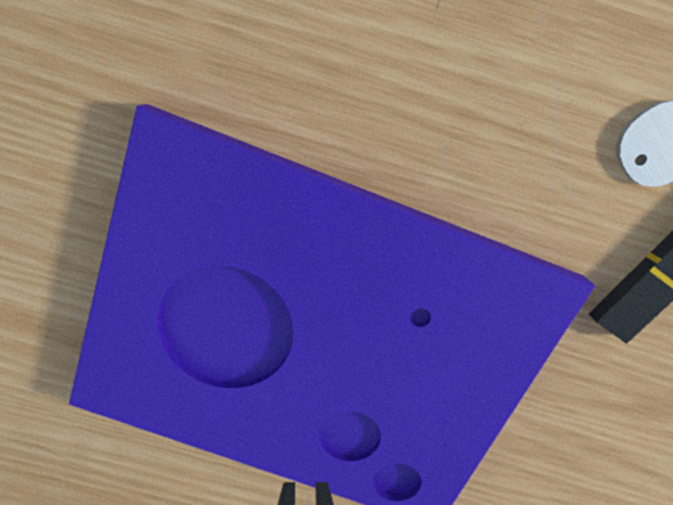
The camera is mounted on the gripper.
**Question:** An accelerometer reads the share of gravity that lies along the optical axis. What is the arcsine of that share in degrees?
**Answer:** 71 deg

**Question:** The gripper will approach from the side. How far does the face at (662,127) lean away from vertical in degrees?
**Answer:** 90 deg

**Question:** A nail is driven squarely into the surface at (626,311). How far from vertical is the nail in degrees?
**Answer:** 0 deg

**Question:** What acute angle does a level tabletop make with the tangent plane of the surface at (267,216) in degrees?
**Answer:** 0 deg

